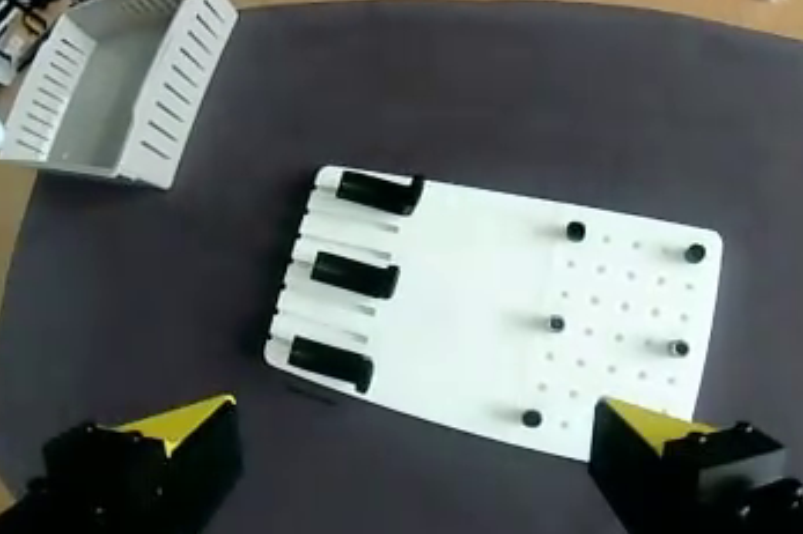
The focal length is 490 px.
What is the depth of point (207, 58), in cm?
44.9
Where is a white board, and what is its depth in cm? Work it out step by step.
Position in the image: (466, 350)
Edge pixels: (471, 431), (514, 196)
Apparent size = √((514 - 471)² + (431 - 196)²) = 239 px
Real size ≈ 15.6 cm
Distance = focal length × real size / apparent size = 490 × 15.6 / 239 = 32.0 cm
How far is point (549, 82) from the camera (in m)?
0.351
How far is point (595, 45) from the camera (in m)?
0.349
